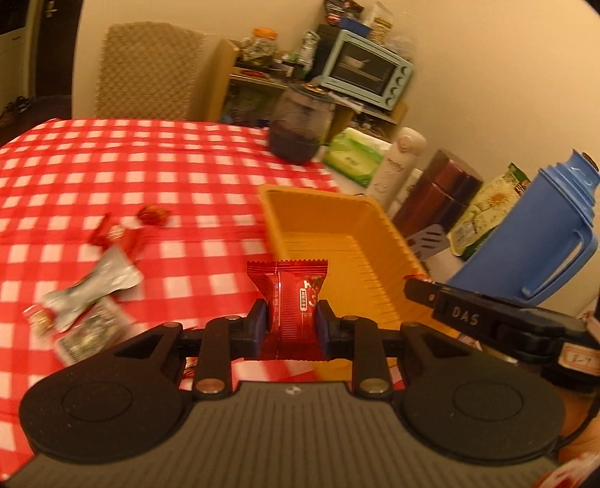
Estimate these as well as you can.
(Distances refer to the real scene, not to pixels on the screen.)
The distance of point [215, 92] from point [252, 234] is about 925 millimetres.
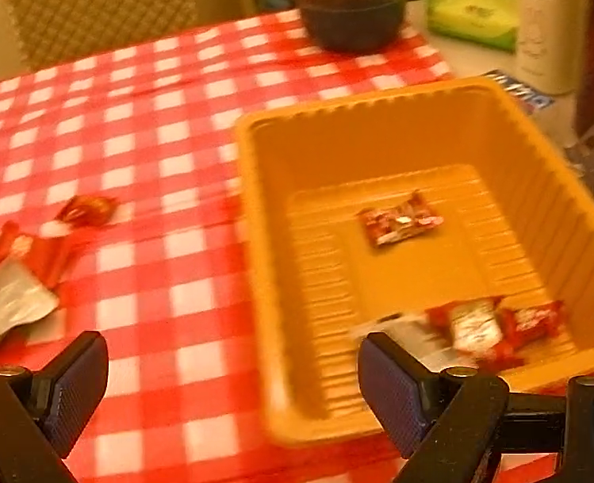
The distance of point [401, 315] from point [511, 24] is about 402 millimetres.
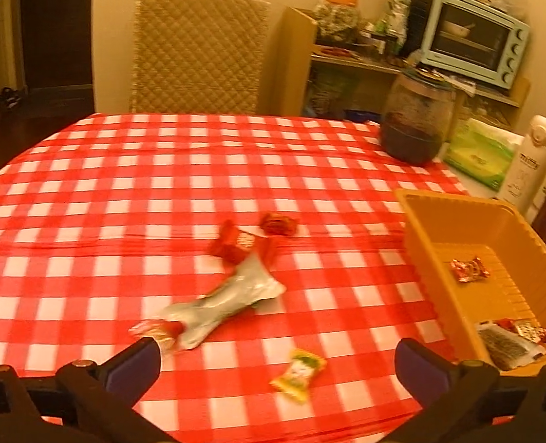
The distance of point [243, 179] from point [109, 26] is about 1121 millimetres.
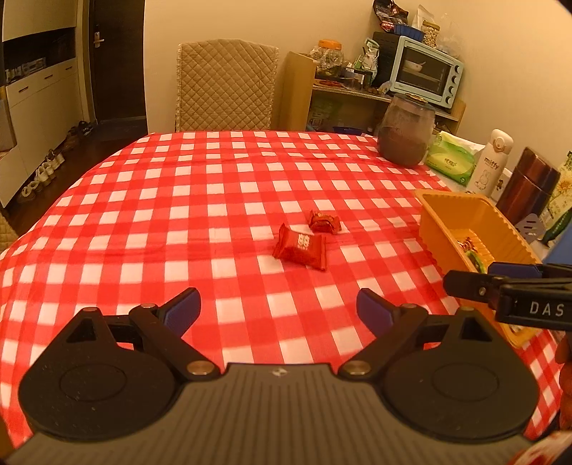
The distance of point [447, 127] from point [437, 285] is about 1253 millimetres.
